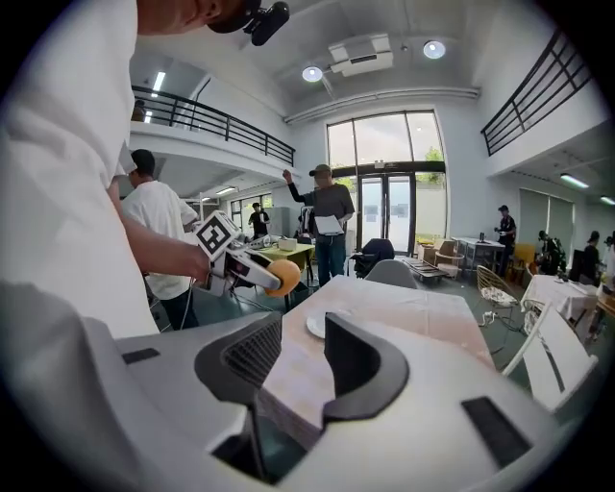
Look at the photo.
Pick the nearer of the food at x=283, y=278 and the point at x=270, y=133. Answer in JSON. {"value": "food at x=283, y=278"}
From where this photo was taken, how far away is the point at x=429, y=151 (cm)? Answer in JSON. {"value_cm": 296.2}
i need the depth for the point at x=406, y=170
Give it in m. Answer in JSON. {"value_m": 3.410}
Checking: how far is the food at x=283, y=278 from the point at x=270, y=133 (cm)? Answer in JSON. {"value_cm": 523.4}
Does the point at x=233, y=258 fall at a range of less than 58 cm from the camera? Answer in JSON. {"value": true}
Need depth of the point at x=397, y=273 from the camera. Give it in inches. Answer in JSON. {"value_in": 38.3}
